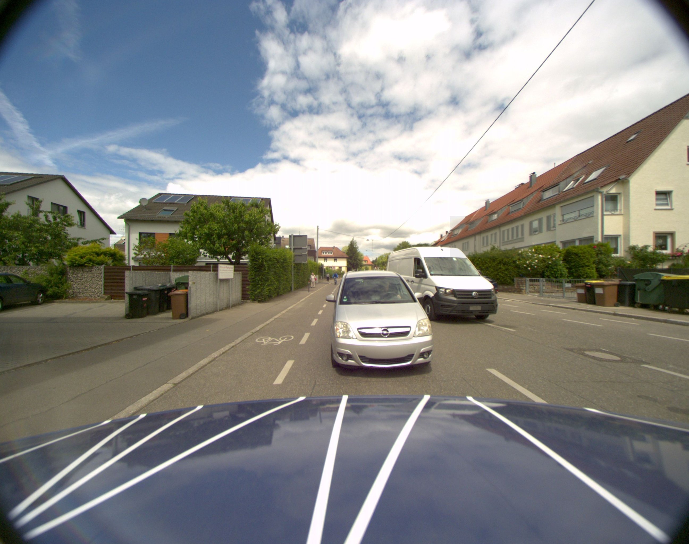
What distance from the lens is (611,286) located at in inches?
399

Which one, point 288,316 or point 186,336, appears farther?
point 288,316

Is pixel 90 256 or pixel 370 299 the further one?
pixel 90 256

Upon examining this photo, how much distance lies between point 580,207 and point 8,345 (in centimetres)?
2953

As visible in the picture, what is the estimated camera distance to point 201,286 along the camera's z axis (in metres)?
8.89

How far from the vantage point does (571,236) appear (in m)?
19.1

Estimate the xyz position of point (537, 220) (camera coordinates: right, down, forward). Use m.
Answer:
(19.68, -5.60, 24.91)

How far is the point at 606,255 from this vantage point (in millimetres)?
16102

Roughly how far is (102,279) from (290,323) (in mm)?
11887

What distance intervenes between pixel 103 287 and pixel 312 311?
38.1ft

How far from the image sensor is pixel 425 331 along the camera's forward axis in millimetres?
3732

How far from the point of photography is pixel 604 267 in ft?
51.5

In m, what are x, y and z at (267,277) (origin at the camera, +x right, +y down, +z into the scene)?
(-4.10, 0.14, 12.60)

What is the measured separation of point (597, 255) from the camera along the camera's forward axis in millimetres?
15882

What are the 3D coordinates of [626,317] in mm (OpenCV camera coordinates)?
(10041, 1517, 8645)

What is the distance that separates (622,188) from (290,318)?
23.6m

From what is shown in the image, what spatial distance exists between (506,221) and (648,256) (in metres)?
14.9

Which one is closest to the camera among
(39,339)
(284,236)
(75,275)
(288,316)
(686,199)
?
(39,339)

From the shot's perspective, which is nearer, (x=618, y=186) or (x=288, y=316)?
(x=288, y=316)

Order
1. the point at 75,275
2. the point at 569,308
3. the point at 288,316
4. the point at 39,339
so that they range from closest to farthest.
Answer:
1. the point at 39,339
2. the point at 288,316
3. the point at 569,308
4. the point at 75,275

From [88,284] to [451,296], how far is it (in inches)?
699

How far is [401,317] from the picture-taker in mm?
3973

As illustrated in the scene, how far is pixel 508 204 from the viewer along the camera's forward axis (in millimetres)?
32423
